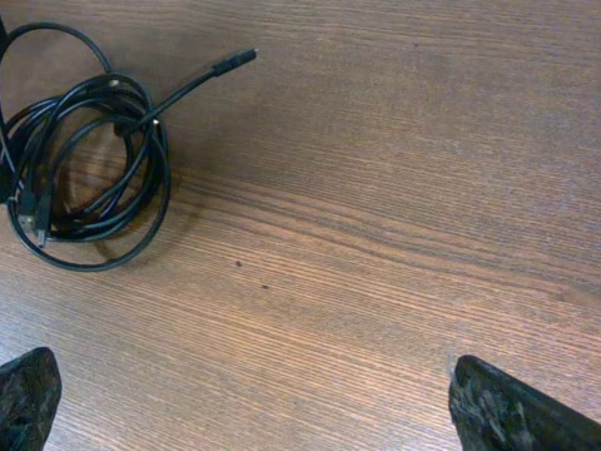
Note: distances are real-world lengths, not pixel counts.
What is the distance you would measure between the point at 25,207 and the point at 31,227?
0.02m

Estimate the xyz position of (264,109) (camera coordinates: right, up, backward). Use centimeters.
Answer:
(-2.9, 9.3, -32.6)

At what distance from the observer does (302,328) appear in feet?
0.91

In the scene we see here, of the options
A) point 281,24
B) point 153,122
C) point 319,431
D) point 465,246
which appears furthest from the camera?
point 281,24

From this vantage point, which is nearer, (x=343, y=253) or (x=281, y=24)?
(x=343, y=253)

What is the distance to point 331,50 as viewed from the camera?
0.34m

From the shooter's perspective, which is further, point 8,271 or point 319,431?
point 8,271

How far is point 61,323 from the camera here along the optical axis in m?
0.29

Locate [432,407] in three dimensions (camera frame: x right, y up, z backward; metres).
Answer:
(0.080, -0.112, -0.258)

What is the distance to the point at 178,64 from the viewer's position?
0.35 meters

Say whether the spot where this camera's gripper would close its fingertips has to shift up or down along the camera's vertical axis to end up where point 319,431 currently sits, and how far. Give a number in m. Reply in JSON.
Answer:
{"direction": "down", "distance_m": 0.096}

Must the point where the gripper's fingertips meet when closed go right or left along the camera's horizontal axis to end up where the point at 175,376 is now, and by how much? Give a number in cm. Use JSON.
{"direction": "left", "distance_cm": 7.7}

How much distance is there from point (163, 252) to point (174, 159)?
0.08 metres

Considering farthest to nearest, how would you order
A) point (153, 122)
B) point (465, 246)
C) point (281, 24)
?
1. point (281, 24)
2. point (153, 122)
3. point (465, 246)

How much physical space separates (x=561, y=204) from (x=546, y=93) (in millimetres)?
84

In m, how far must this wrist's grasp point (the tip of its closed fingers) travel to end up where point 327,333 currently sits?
0.19

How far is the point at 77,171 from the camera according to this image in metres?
0.33

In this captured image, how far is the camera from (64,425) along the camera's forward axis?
0.892ft

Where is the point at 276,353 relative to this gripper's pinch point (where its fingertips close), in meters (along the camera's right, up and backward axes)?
(-0.007, -0.052, -0.180)

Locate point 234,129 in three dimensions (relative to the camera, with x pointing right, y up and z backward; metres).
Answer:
(-0.053, 0.077, -0.324)

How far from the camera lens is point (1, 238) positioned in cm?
31.7

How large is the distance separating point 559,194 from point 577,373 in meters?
0.11

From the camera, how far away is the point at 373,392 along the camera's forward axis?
0.26 metres

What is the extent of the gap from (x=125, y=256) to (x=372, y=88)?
0.752ft

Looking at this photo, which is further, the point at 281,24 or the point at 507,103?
the point at 281,24

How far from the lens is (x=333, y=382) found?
0.27 m

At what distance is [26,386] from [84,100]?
30.1 centimetres
